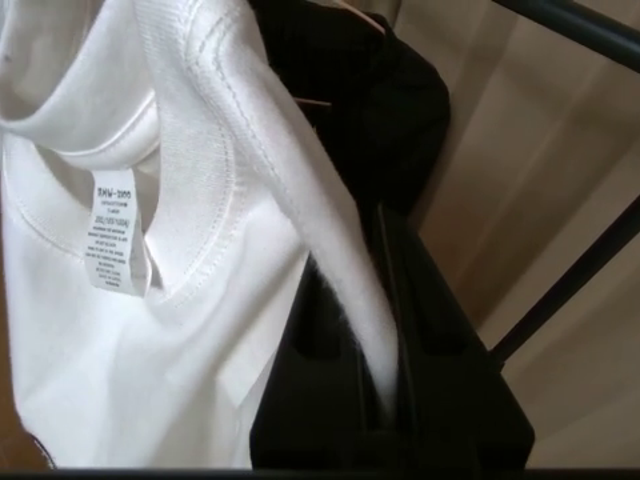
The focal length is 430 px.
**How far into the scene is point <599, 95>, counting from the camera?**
55.6 cm.

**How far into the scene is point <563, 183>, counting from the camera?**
63.9 cm.

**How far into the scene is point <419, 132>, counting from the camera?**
62.0 cm.

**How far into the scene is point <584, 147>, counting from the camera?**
59.5 cm.

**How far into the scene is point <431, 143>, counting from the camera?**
64.3 cm.

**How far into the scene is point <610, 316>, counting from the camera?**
68.3 cm.

